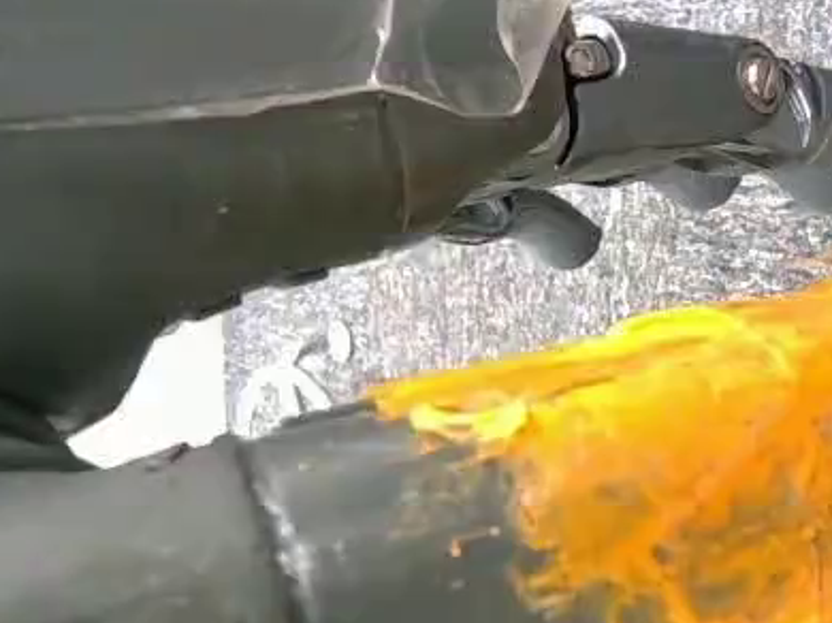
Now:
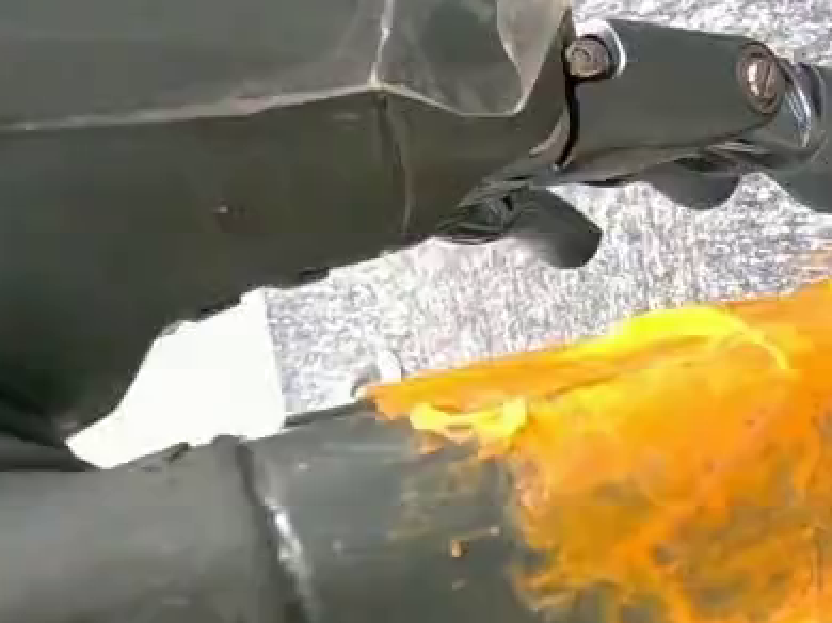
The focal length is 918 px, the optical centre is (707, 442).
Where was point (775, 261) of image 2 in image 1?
hidden
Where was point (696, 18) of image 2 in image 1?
hidden
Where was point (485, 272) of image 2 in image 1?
[451, 270]
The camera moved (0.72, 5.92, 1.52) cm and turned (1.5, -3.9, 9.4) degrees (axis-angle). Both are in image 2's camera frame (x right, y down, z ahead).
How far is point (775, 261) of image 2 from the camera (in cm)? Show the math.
In image 1: hidden, so can't triangulate
Estimated depth ≈ 66.9 cm
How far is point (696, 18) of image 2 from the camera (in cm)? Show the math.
In image 1: hidden, so can't triangulate
Estimated depth ≈ 65.1 cm
